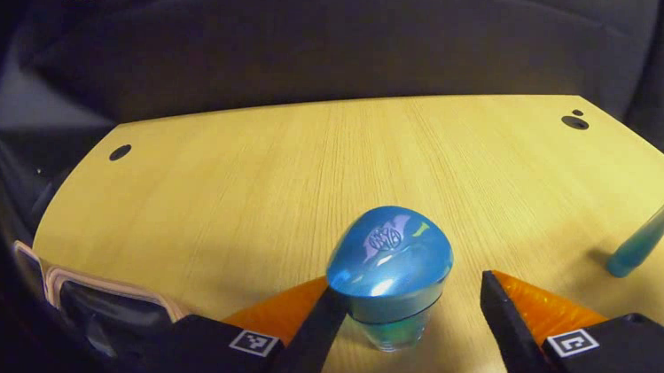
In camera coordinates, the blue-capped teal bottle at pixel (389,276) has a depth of 3 inches.
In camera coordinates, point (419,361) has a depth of 6 inches.
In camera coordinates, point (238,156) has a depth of 15 inches.
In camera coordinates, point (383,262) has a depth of 4 inches.
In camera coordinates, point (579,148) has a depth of 12 inches.
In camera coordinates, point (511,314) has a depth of 3 inches.
